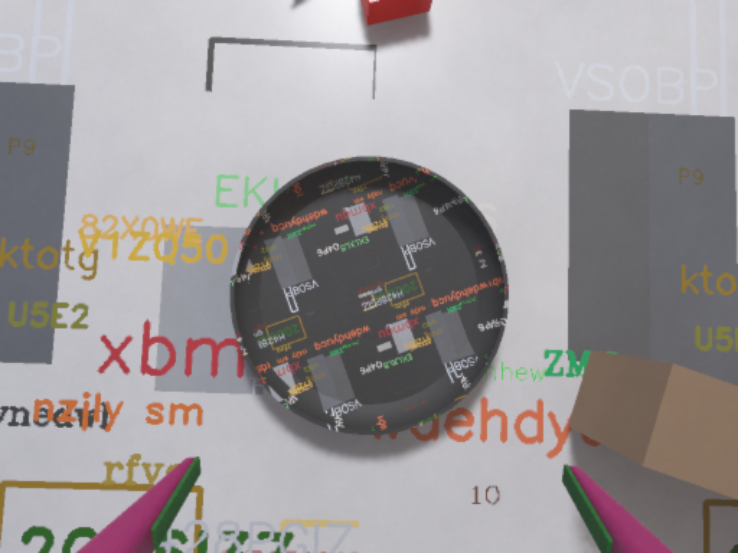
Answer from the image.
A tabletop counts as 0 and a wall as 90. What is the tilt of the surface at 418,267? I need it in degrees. 0
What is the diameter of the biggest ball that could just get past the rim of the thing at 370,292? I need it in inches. 5.4
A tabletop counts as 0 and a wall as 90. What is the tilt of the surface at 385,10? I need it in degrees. 90
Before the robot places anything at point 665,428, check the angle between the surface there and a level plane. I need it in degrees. 0
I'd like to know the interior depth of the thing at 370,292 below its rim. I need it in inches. 0.6
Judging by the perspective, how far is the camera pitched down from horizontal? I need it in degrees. 86
